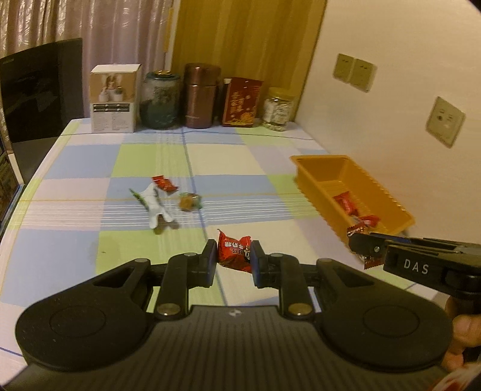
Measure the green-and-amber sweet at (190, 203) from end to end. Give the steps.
Physical size ≈ 3.5 cm
Edge pixels: (190, 192), (190, 211)
Size in pixels = 211 - 192 = 19 px
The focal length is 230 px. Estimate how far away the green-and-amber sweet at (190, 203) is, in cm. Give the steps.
Depth = focal length · physical size / size in pixels = 230 · 3.5 / 19 = 42.4 cm
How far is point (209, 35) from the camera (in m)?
0.585
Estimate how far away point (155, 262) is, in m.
0.303
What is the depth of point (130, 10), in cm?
95.5
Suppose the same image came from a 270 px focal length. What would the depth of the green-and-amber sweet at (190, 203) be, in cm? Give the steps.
Depth = focal length · physical size / size in pixels = 270 · 3.5 / 19 = 49.7 cm
